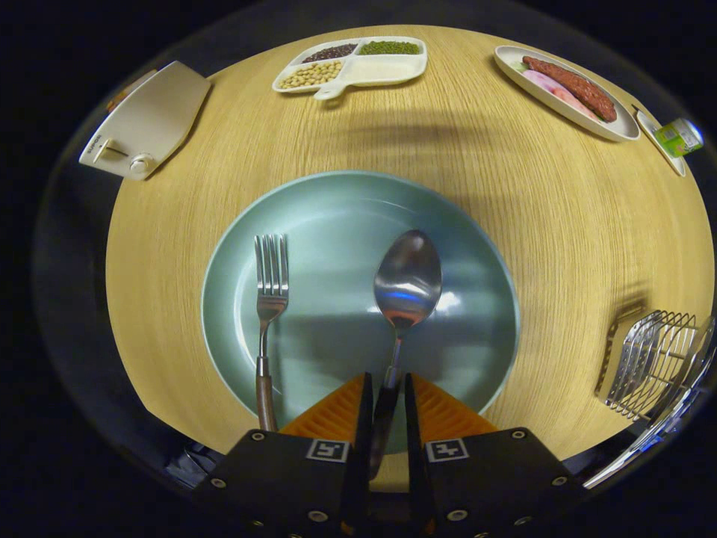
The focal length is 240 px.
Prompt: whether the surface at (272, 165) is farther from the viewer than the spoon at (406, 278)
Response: Yes

